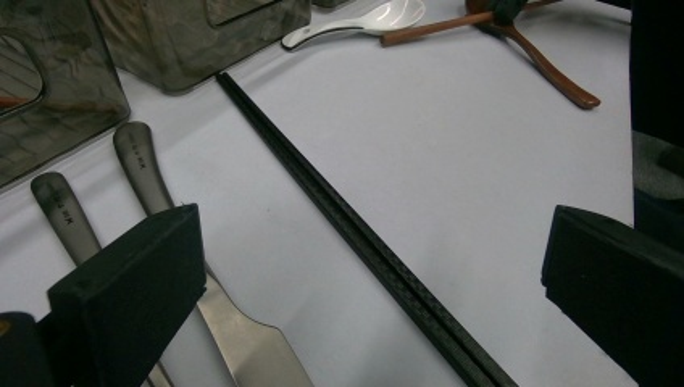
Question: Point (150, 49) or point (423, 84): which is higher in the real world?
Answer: Point (150, 49)

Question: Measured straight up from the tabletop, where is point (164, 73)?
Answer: 0.015 m

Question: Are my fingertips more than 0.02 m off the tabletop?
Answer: Yes

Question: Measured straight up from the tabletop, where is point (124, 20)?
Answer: 0.039 m

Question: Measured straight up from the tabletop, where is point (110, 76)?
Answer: 0.028 m

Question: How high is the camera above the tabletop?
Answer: 0.135 m

